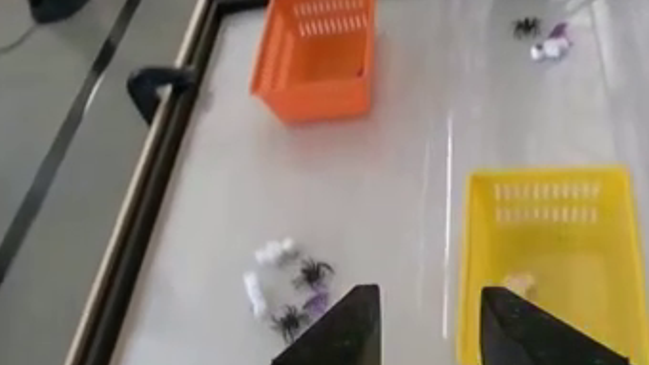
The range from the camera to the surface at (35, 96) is 2422 mm.
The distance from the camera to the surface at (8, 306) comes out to 1781 mm.
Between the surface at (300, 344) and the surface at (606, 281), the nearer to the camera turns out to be the surface at (300, 344).
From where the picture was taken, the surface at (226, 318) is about 501 mm away.
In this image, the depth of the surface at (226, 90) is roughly 679 mm.
